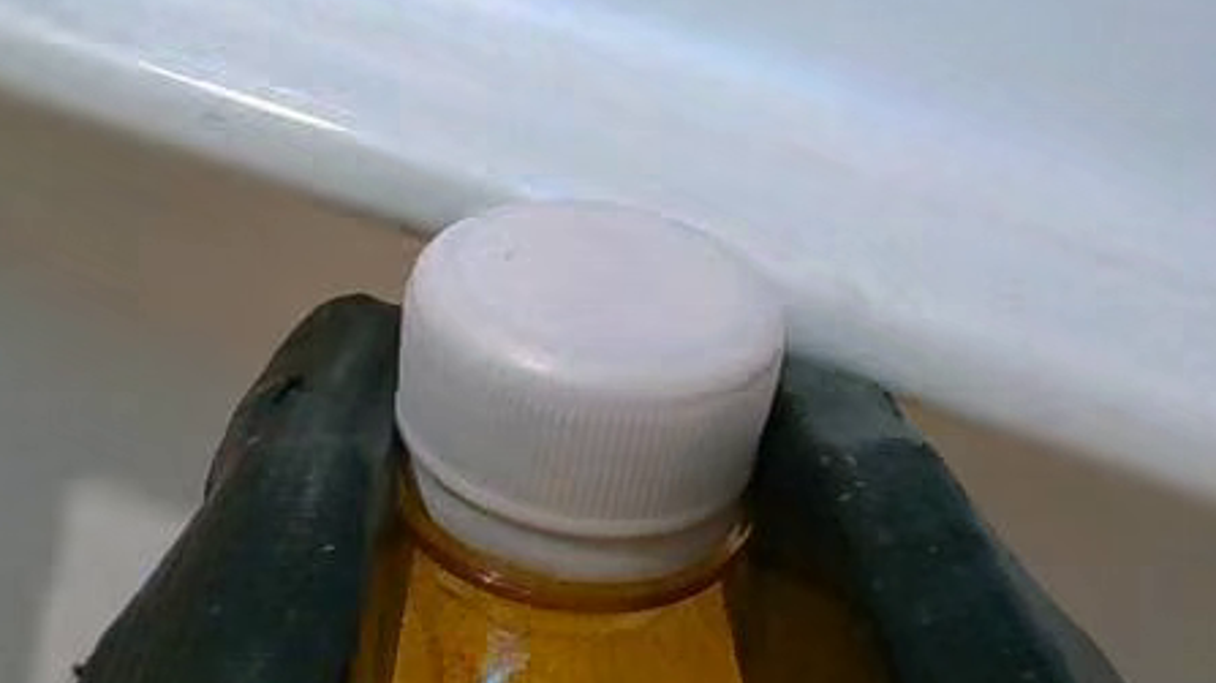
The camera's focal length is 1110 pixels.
The white cap measures 25 mm across.
